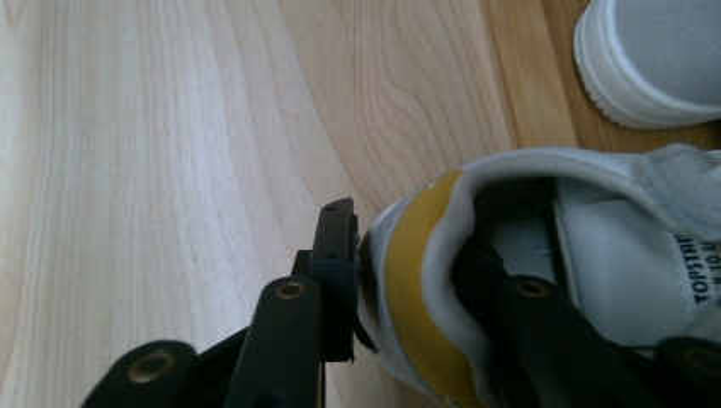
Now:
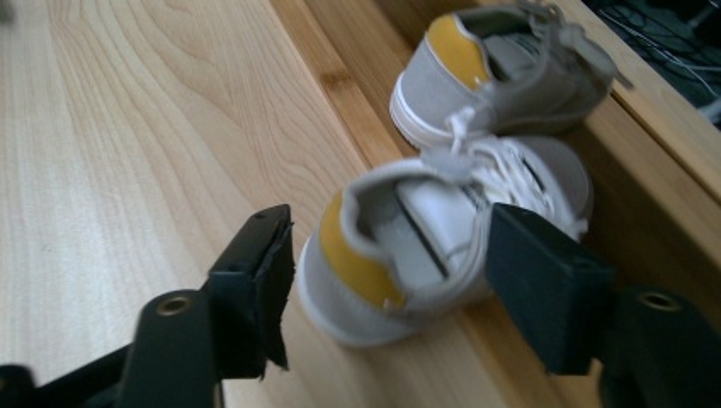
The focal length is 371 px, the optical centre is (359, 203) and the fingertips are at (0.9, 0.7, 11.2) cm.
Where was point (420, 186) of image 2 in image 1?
[599, 202]
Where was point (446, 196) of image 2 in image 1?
[640, 238]
